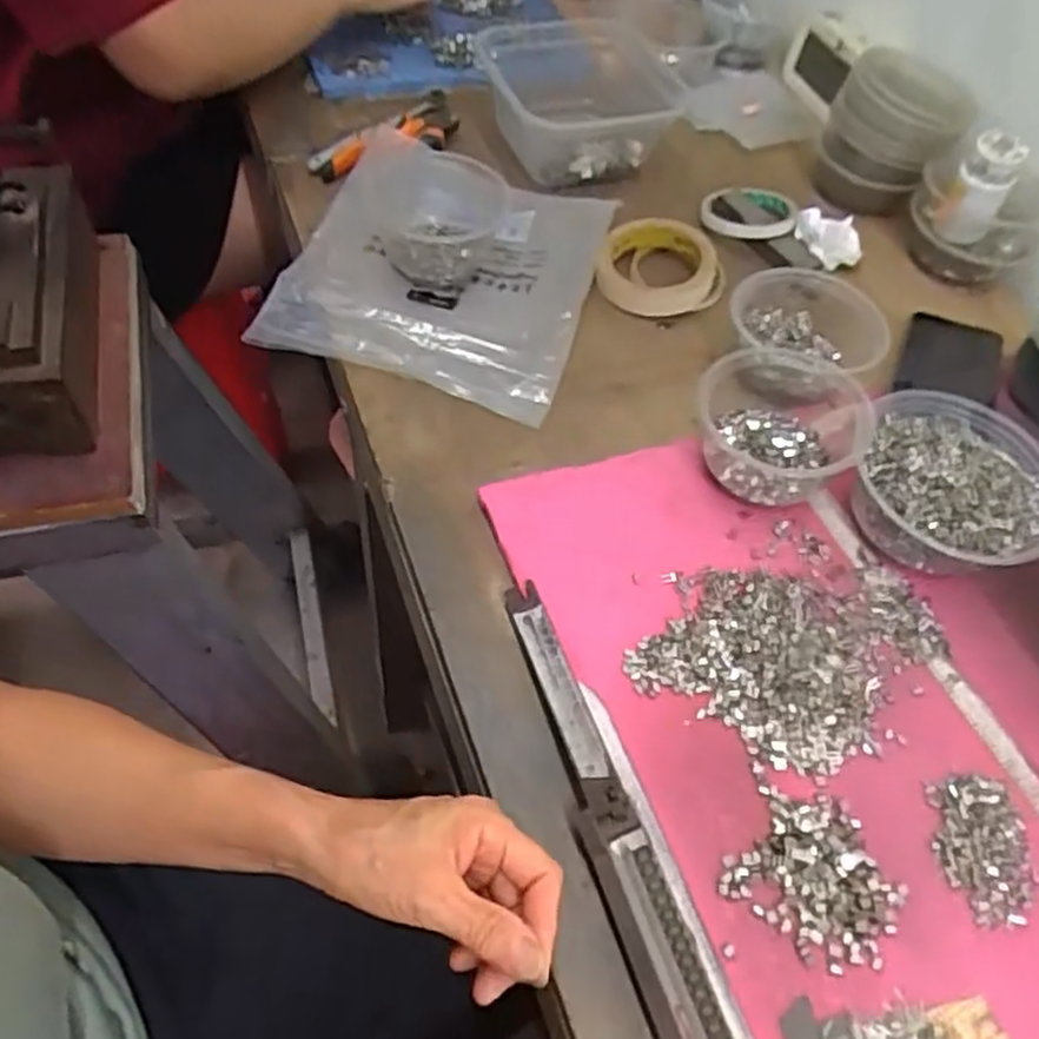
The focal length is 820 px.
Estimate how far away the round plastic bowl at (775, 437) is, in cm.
58.1
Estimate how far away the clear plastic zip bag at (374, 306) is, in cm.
68.2
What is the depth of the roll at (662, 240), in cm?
69.8
